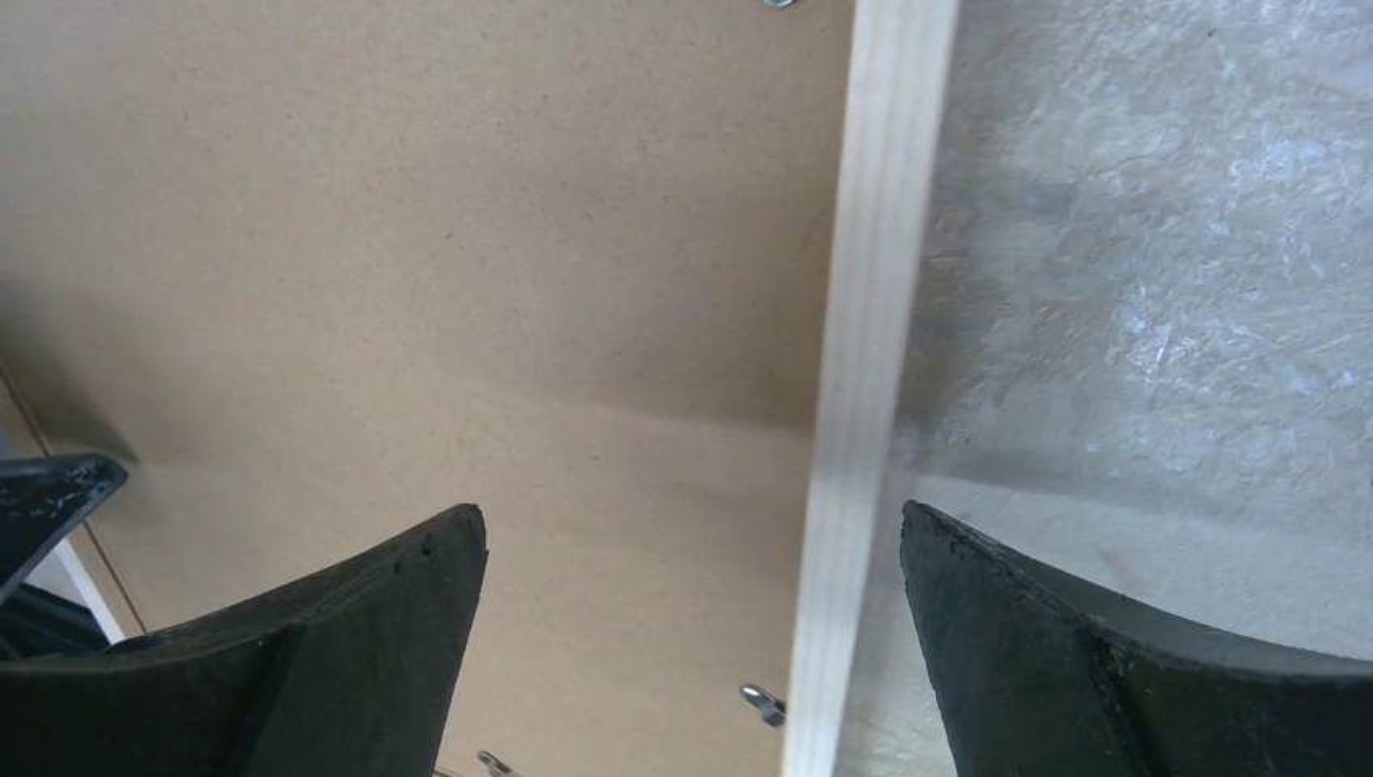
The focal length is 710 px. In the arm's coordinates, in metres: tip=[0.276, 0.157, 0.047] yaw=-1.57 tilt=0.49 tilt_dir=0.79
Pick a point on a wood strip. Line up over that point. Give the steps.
Wood strip: pixel (855, 322)
Where the gripper would land: (738, 445)
Gap right in the picture ≈ 0.026 m
Gap up in the picture ≈ 0.041 m
Picture right, in the arm's axes = (cos(yaw), sin(yaw)) = (cos(-1.57), sin(-1.57)) = (0.001, -1.000)
Picture up, in the arm's axes = (-sin(yaw), cos(yaw)) = (1.000, 0.001)
Move = gap right × picture right + gap up × picture up = 0.026 × (0.001, -1.000) + 0.041 × (1.000, 0.001) = (0.041, -0.026) m
Goal = tip + move = (0.276, 0.157) + (0.041, -0.026) = (0.317, 0.131) m
Length of the move = √(0.041² + (-0.026)²) = 0.049 m
Lined up to begin with (within 0.02 m)? 0.049 ≥ 0.02, so no
